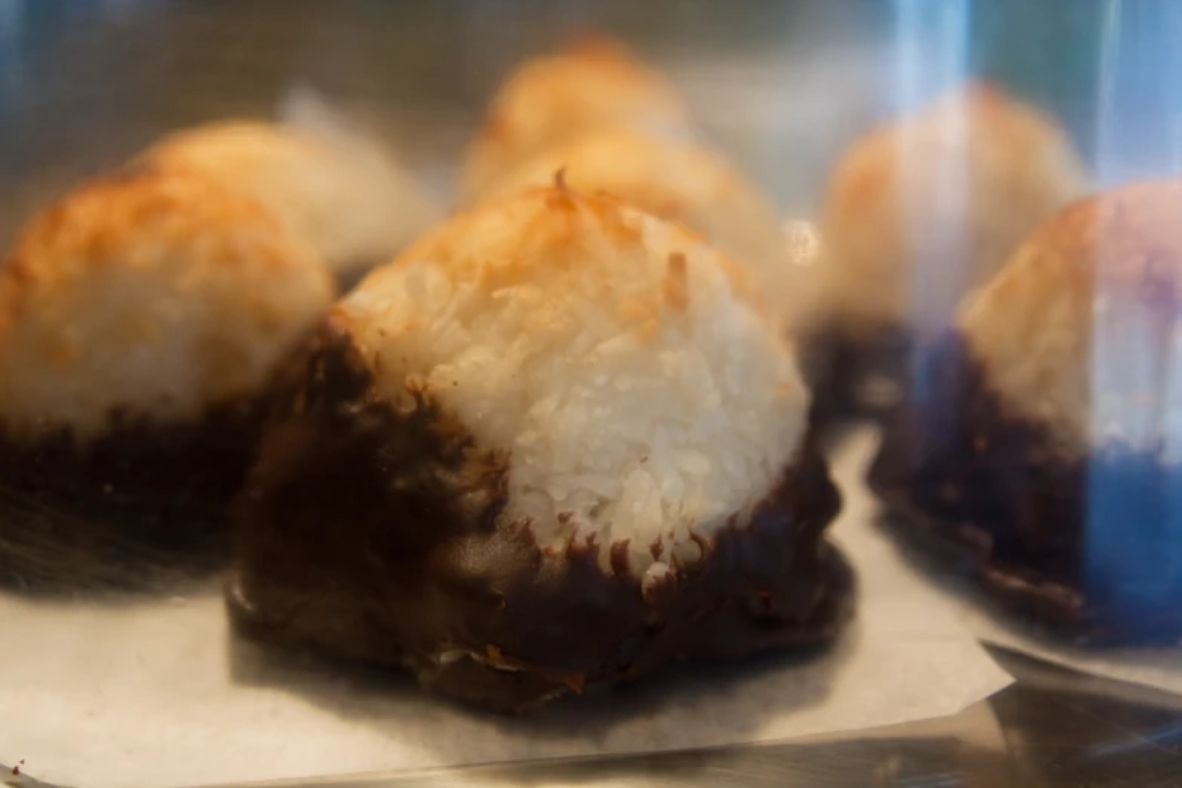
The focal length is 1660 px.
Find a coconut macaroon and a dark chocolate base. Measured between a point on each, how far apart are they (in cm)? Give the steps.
Coconut macaroon: at (542, 464), depth ≈ 16.3 cm
Dark chocolate base: at (486, 583), depth ≈ 16.0 cm
Offset across the image ≈ 1.3 cm
Depth offset = 16.3 - 16.0 = 0.3 cm
Total distance = sqrt(offset across the image^2 + depth offset^2) = sqrt(1.3^2 + 0.3^2) = 1.3 cm
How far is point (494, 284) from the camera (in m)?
0.168
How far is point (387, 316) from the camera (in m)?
0.173
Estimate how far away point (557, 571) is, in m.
0.160
